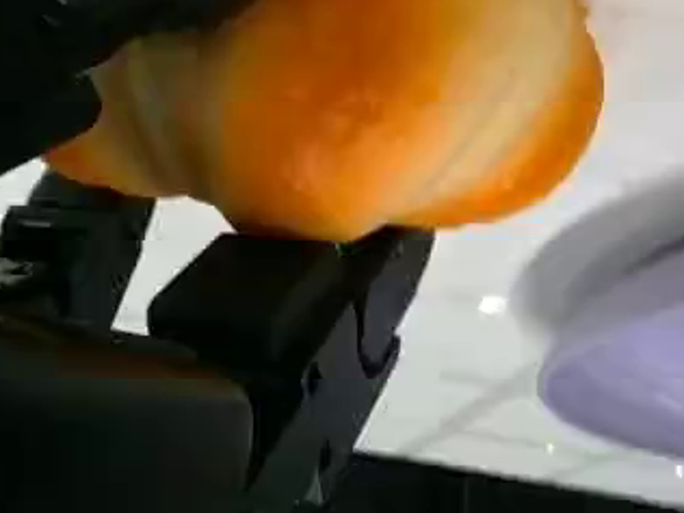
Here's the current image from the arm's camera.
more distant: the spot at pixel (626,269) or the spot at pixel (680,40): The spot at pixel (626,269)
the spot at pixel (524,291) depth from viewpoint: 10.4in
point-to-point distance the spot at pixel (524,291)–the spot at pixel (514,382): 3.8in
